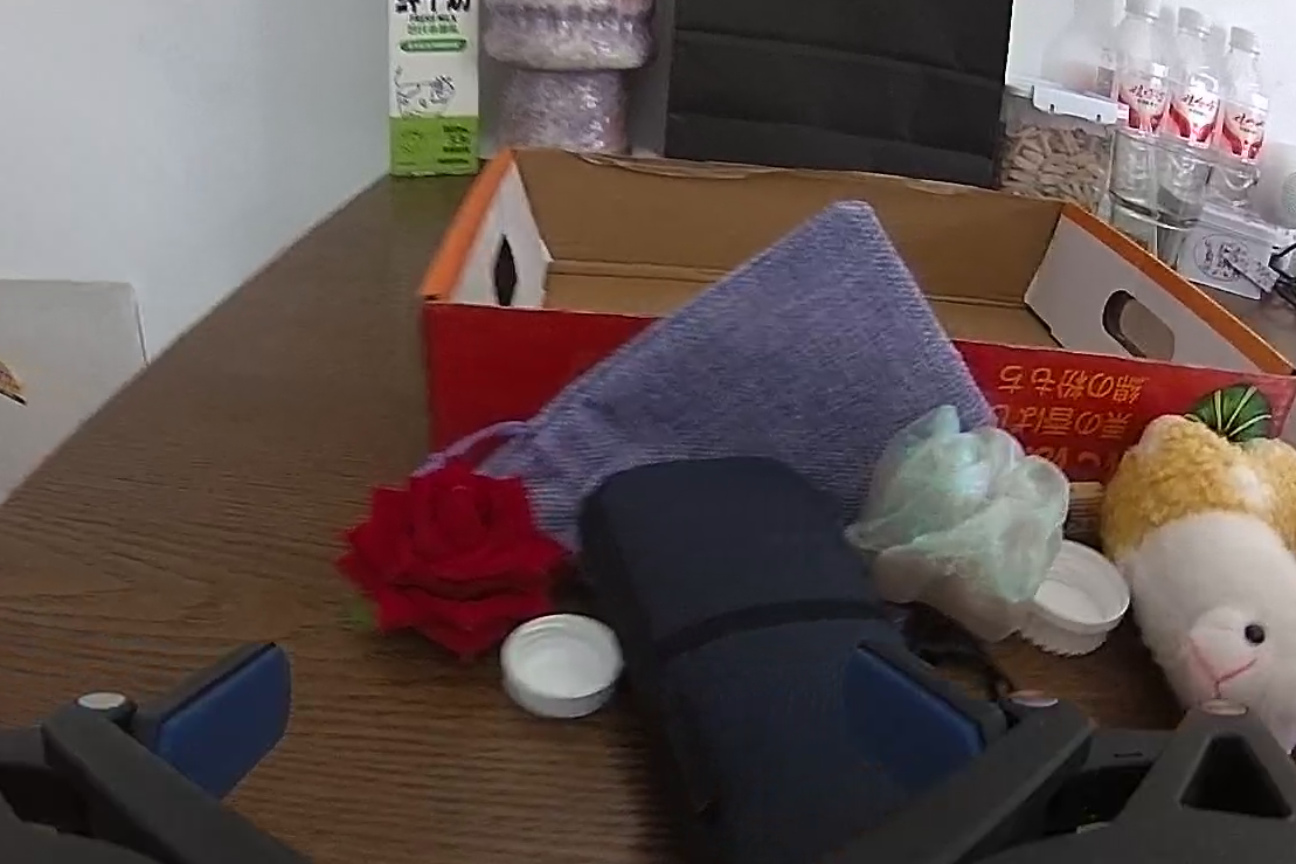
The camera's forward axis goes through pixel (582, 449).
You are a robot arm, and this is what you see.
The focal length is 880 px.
Input: camera frame is x right, y down, z forward. where is the red fabric rose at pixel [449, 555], in centimeters?
Output: (-3.1, 3.2, 22.5)
Input: What would the coordinates of the purple woven cloth pouch be in the camera's reference frame (x right, y down, z forward), in centimeters?
Output: (7.1, -2.4, 24.1)
Input: With axes x right, y down, z forward, give the vector in centimeters that goes from the camera to the white bottle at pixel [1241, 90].
Output: (61.7, -31.4, 57.7)
